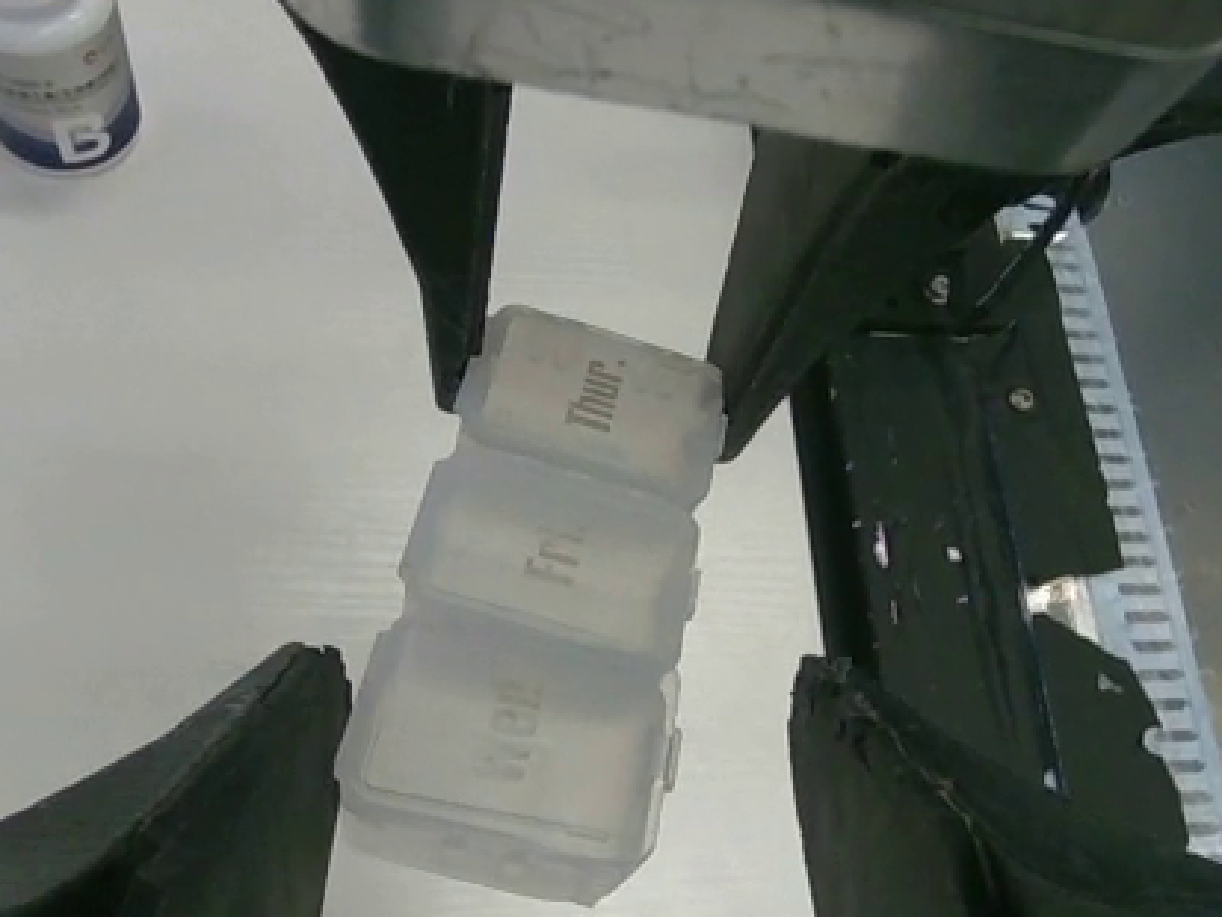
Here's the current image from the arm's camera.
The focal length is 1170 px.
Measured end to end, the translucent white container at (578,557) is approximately 4.2 centimeters.
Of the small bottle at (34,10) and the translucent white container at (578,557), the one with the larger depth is the small bottle.
